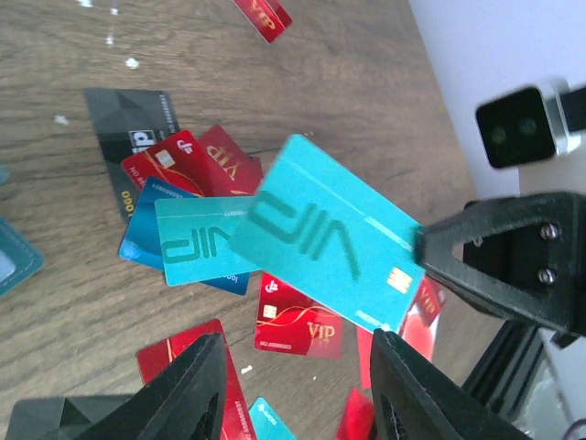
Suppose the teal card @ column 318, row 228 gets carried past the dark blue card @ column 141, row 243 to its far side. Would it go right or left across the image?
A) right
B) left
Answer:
B
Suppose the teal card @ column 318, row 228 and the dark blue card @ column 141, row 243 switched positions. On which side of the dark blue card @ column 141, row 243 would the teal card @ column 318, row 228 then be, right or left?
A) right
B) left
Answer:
B
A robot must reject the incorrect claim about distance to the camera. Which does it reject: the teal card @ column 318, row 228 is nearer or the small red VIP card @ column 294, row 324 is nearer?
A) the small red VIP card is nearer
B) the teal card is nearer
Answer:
A
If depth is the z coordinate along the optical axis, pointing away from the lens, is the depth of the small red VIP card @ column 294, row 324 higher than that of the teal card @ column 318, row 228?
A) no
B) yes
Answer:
B
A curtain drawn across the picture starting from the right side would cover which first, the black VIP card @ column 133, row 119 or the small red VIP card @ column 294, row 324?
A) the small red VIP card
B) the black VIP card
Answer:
A
